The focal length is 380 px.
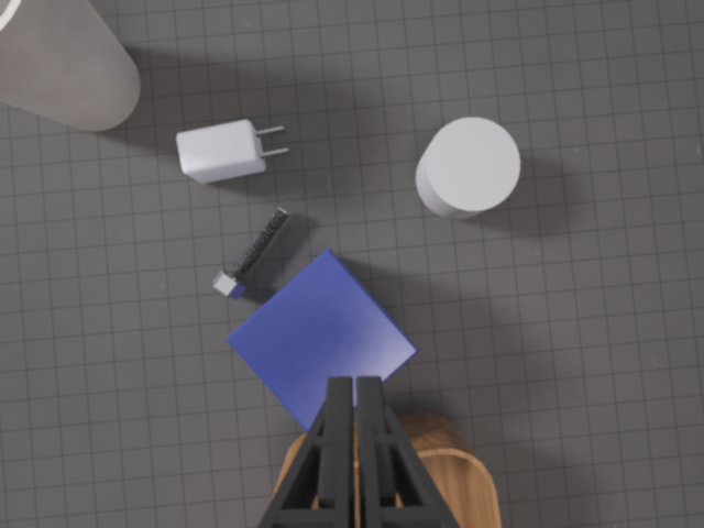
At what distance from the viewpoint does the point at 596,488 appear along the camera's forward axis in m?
0.23

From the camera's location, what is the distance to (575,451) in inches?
9.03

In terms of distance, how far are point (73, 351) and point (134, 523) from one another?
10.8 cm

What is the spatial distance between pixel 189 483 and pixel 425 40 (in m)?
0.30

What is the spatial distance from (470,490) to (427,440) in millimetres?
60

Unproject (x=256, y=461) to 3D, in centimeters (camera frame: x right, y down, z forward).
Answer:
(-5.6, 11.7, 22.8)

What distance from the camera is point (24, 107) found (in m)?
0.18

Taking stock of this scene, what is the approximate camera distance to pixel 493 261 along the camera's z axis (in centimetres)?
23.2

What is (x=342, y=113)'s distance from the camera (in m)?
0.23

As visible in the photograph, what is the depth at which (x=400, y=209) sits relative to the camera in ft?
0.76

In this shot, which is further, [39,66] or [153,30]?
[153,30]

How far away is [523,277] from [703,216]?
0.383 feet

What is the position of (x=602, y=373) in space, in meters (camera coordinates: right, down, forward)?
(0.150, 0.066, 0.231)

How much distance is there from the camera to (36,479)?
0.23 metres

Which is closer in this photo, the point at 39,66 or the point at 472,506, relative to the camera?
the point at 39,66

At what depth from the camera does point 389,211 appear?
0.762 feet

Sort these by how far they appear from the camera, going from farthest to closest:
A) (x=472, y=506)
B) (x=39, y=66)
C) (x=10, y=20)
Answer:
(x=472, y=506) → (x=39, y=66) → (x=10, y=20)
